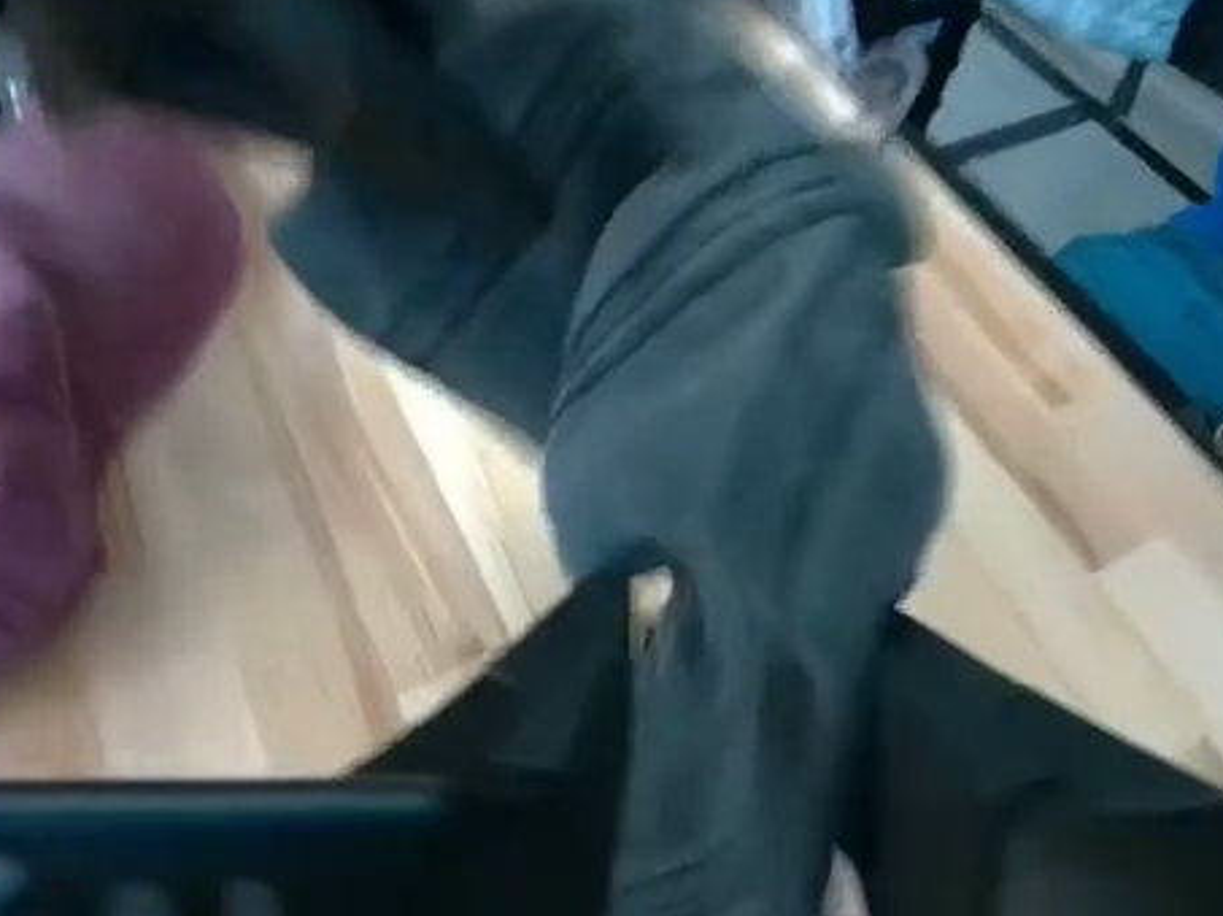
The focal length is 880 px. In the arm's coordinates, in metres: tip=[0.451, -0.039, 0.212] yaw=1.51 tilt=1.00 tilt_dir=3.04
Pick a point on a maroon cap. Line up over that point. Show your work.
Maroon cap: at (12, 287)
Where the gripper would land: (743, 614)
Error right in the image ≈ -0.228 m
Error up in the image ≈ 0.177 m
Image right, in the arm's axes = (cos(yaw), sin(yaw)) = (cos(1.51), sin(1.51)) = (0.061, 0.998)
Image up, in the arm's axes = (-sin(yaw), cos(yaw)) = (-0.998, 0.061)
Move = error right × image right + error up × image up = -0.228 × (0.061, 0.998) + 0.177 × (-0.998, 0.061) = (-0.191, -0.217) m
Goal = tip + move = (0.451, -0.039) + (-0.191, -0.217) = (0.260, -0.256) m
Distance to move = √((-0.191)² + (-0.217)²) = 0.289 m
Lined up already (within 0.02 m)? 0.289 ≥ 0.02, so no
